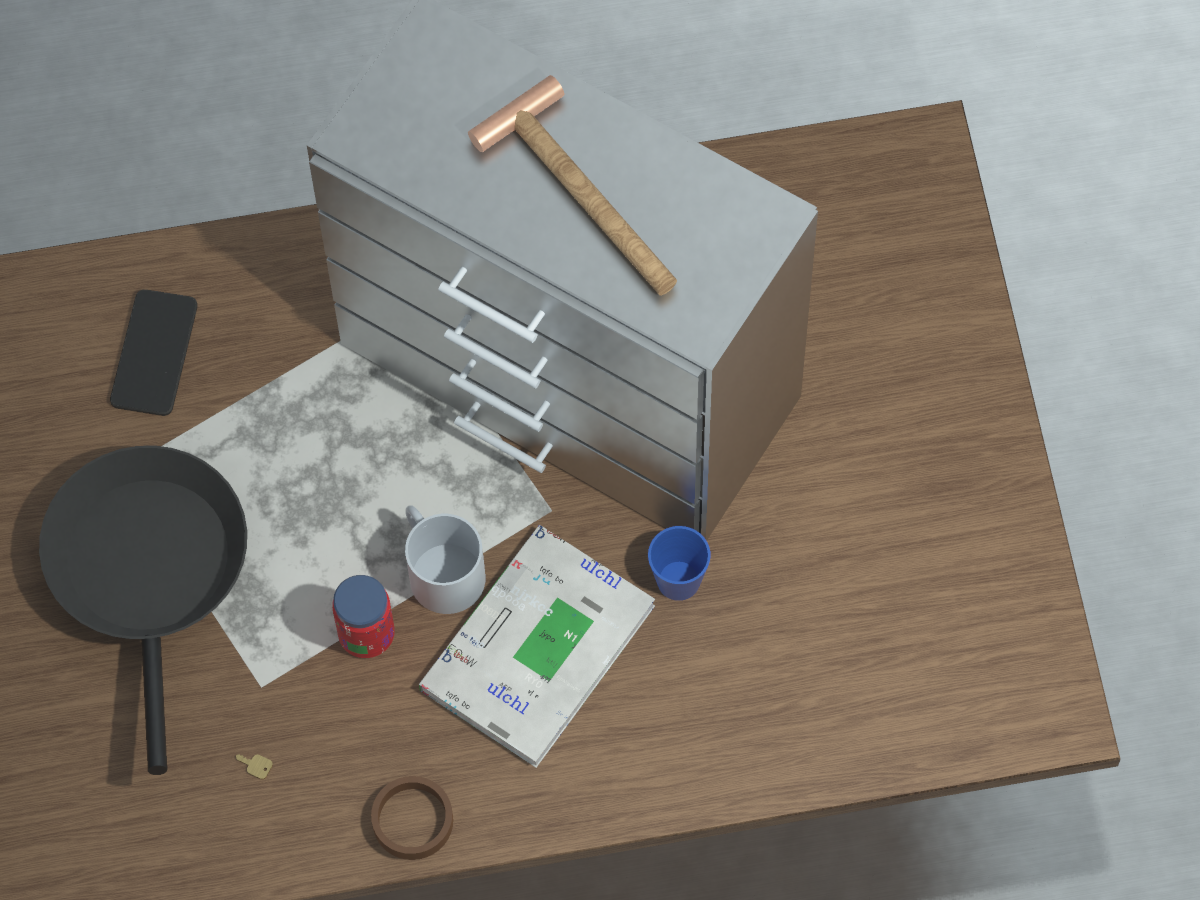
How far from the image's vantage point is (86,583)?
4401 millimetres

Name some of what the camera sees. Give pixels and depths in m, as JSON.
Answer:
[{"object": "mug", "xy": [444, 561], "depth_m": 4.407}, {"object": "hammer", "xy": [569, 175], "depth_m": 4.035}]

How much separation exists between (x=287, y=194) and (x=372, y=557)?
1093 mm

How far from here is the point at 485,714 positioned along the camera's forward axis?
4.313 meters

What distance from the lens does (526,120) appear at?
406.0 cm

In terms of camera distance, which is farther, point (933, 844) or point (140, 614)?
point (933, 844)

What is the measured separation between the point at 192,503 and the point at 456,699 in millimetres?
400

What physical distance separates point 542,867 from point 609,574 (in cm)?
73.4

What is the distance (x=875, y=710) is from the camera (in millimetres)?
4334

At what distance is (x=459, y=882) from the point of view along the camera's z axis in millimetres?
4978

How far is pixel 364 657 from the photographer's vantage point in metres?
4.357

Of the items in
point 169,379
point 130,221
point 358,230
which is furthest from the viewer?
point 130,221

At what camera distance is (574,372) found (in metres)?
4.163

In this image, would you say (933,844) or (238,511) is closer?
(238,511)

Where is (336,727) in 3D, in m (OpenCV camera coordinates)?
(-0.300, 0.316, 4.333)

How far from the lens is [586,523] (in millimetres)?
4428

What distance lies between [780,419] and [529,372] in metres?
0.357

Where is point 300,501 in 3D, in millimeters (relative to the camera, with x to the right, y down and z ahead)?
(-350, 60, 4443)
